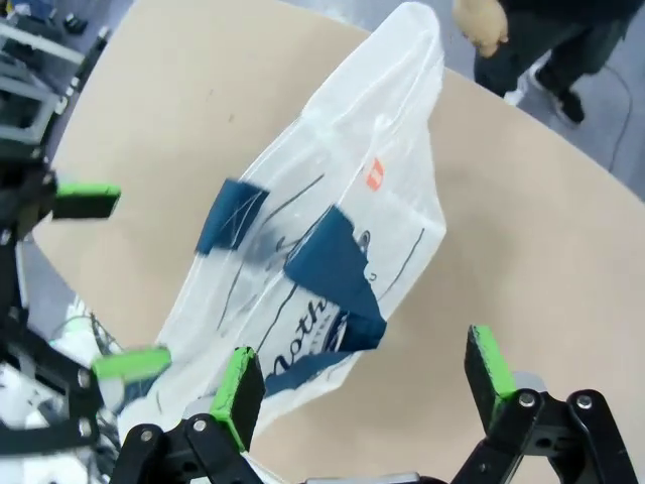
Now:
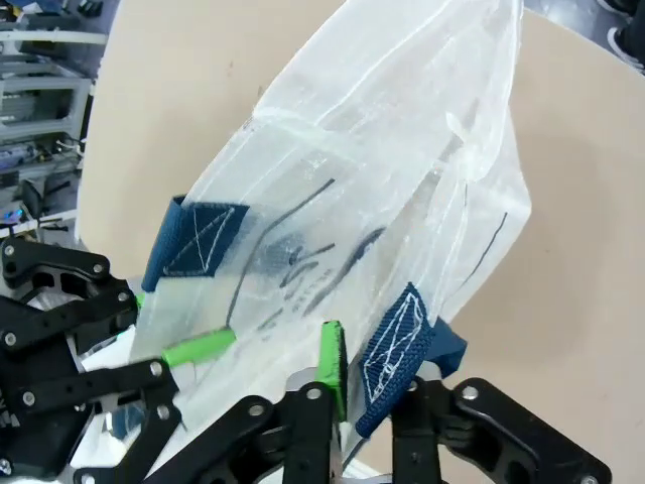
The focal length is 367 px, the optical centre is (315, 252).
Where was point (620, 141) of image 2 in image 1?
[528, 185]
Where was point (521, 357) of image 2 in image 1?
[437, 366]
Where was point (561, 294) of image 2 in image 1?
[472, 310]
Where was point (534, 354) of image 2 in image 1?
[449, 363]
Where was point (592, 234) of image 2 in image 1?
[499, 259]
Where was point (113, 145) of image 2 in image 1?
[83, 152]
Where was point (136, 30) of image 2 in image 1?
[128, 51]
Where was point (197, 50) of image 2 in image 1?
[181, 79]
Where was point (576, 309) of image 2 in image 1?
[486, 323]
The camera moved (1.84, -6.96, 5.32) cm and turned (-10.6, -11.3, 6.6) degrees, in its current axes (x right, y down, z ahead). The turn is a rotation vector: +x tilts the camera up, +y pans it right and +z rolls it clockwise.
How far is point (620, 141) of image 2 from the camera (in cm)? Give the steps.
Same point in image 1: (528, 185)
Lens distortion: too large to triangulate
Depth by eye ~ 24.3 cm
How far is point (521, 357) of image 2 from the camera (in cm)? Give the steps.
Same point in image 1: (437, 366)
Lens distortion: too large to triangulate
Depth by eye ~ 33.2 cm
